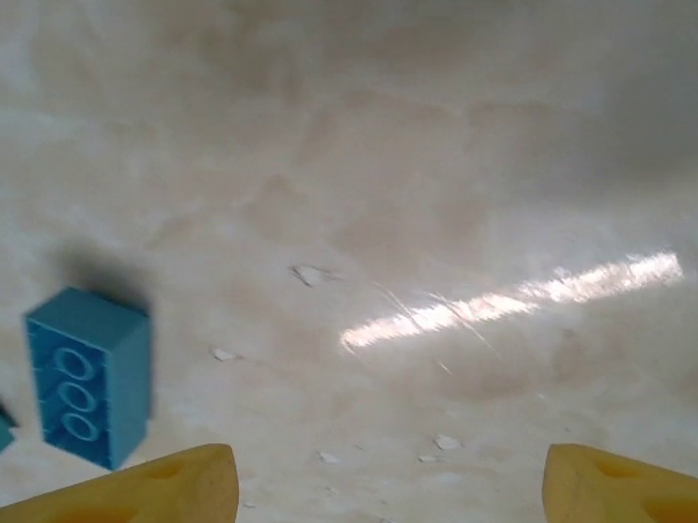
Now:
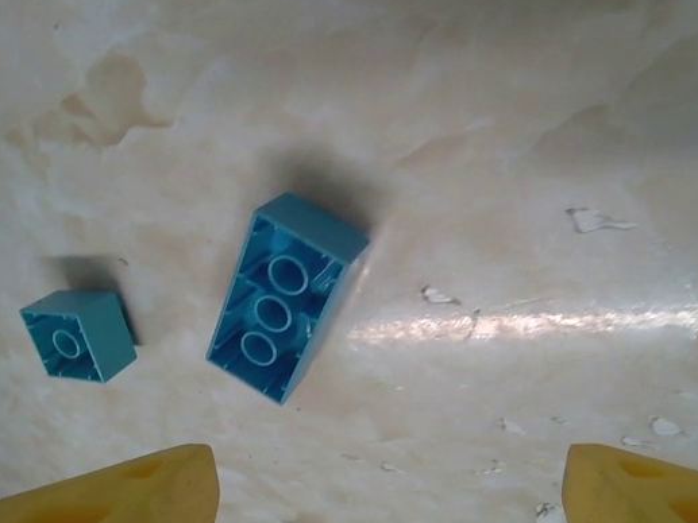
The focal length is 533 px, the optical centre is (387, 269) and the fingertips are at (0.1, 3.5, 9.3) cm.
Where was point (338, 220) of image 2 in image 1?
[118, 303]
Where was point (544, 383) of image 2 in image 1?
[337, 416]
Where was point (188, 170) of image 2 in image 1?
out of view
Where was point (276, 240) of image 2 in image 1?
[52, 337]
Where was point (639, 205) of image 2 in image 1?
[344, 256]
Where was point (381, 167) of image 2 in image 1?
[136, 252]
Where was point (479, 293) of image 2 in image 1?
[255, 347]
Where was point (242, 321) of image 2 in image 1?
[60, 406]
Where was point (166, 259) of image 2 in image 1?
[9, 351]
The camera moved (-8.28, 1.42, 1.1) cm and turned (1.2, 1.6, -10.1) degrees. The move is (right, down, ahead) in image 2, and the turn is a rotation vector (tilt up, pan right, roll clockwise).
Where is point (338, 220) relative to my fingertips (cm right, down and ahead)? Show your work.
Same point in image 1: (118, 303)
Lens distortion: small
Corrected for the turn = (118, 303) rotated by (-1.2, -1.6, 10.1) degrees = (96, 265)
Disparity in x = 96 - 338 = -242 px
Pixels from centre = 96 - 387 = -291 px
Depth = (focal length * move right - pixels from centre * move ahead) / disparity = (533 * (-8.28) - (-291) * 1.1) / (-242) = (-4413.24 - (-320.1)) / (-242) = -4093.14 / (-242) = 16.9 cm
Right of the camera = (x - centre x) * depth / focal length = (338 - 387) * 16.9 / 533 = -1.6 cm
Down from the camera = (y - centre y) * depth / focal length = (220 - 269) * 16.9 / 533 = -1.6 cm
From the fingertips = (right, down, depth) - fingertips = (-1.6, -1.6, 16.9) - (0.1, 3.5, 9.3) = (-1.7, -5.1, 7.6) cm
Is that point where the fingertips would close? no
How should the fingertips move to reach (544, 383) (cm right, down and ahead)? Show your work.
Same point in image 1: (337, 416)
Lens distortion: small
Corrected for the turn = (337, 416) rotated by (-1.2, -1.6, 10.1) degrees = (295, 416)
Disparity in x = 295 - 544 = -249 px
Pixels from centre = 295 - 387 = -92 px
Depth = (focal length * move right - pixels from centre * move ahead) / disparity = (533 * (-8.28) - (-92) * 1.1) / (-249) = (-4413.24 - (-101.2)) / (-249) = -4312.04 / (-249) = 17.3 cm
Right of the camera = (x - centre x) * depth / focal length = (544 - 387) * 17.3 / 533 = 5.1 cm
Down from the camera = (y - centre y) * depth / focal length = (383 - 269) * 17.3 / 533 = 3.7 cm
From the fingertips = (right, down, depth) - fingertips = (5.1, 3.7, 17.3) - (0.1, 3.5, 9.3) = (5.0, 0.2, 8.0) cm
Is that point where the fingertips would close? no
